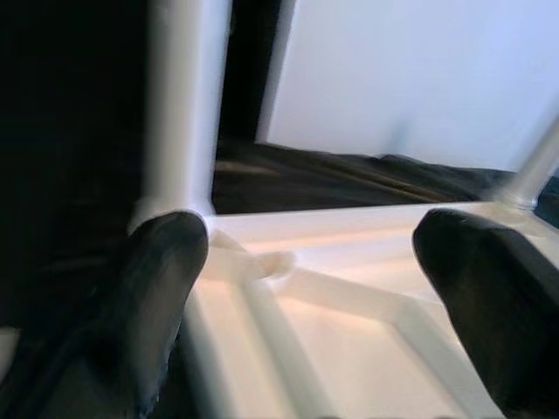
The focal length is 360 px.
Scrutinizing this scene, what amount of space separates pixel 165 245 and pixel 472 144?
0.897 metres

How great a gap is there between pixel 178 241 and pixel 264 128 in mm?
563

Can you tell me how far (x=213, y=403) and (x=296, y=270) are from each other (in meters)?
0.116

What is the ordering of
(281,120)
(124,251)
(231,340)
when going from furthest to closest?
(281,120) > (231,340) > (124,251)

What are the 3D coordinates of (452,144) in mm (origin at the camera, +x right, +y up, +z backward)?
(390, 149, -804)

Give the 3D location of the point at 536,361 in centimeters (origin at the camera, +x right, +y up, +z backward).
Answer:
(4.4, -2.6, -6.1)

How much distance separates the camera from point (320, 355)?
0.227 m

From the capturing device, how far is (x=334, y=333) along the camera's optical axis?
246 millimetres

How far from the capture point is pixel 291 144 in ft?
2.173

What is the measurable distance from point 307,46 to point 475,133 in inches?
18.51

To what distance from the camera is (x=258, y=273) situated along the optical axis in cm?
26.5

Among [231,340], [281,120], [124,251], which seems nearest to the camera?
[124,251]

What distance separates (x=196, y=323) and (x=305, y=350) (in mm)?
72

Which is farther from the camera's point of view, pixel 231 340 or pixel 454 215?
pixel 231 340

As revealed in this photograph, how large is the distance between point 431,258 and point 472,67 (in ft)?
2.635

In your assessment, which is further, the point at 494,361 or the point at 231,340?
the point at 231,340

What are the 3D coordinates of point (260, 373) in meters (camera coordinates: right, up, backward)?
(-0.013, -0.098, -0.210)

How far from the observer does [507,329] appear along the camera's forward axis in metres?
0.067

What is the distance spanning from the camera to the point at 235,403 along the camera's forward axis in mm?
191

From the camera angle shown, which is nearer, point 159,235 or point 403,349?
point 159,235

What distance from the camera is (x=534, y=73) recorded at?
0.806 metres

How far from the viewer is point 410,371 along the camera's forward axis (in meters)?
0.232

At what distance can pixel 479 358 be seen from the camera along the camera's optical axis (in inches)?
2.95
